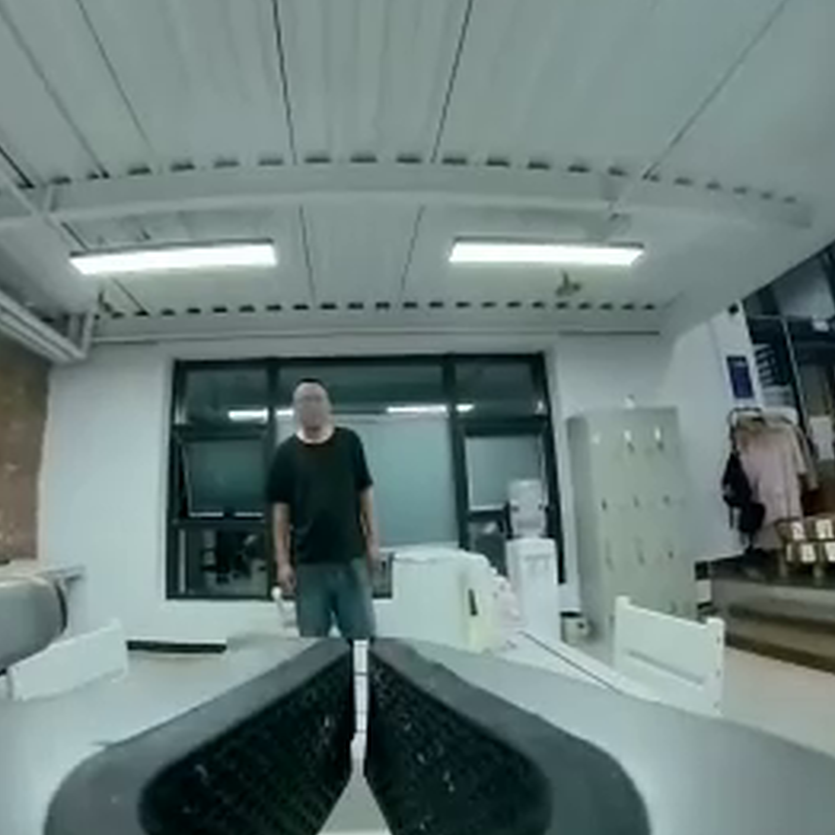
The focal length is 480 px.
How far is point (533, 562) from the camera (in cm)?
338.2
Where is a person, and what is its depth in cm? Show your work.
Location: (326, 501)
Opposite edges: (270, 515), (372, 509)
Apparent size = √((372 − 270)² + (515 − 509)²) = 102 px
Physical size ≈ 50.8 cm
Distance from the camera = focal length × physical size ÷ apparent size = 480 × 50.8 ÷ 102 = 239.1 cm
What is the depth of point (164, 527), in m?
3.954
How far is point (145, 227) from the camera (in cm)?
282.4
